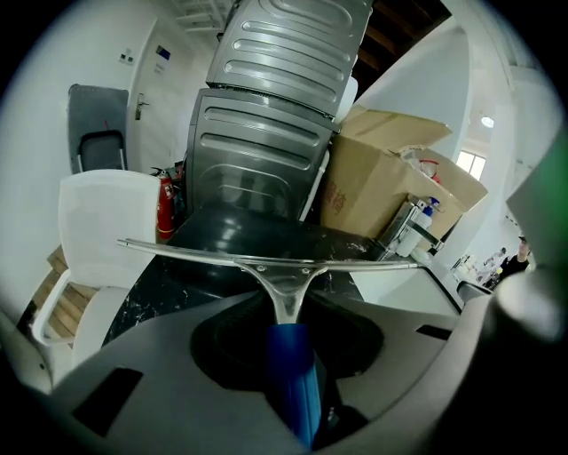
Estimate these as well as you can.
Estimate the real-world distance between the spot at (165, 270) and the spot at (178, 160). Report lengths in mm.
It's about 3021 mm.
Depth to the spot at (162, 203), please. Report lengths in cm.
Maybe 67.1 cm.
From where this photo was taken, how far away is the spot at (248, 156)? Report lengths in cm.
About 45.9 cm.
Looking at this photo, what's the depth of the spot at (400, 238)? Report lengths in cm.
It's about 32.9 cm away.
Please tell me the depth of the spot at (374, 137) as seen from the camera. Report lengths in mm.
Around 352 mm.
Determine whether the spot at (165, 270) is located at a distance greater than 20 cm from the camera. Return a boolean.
False
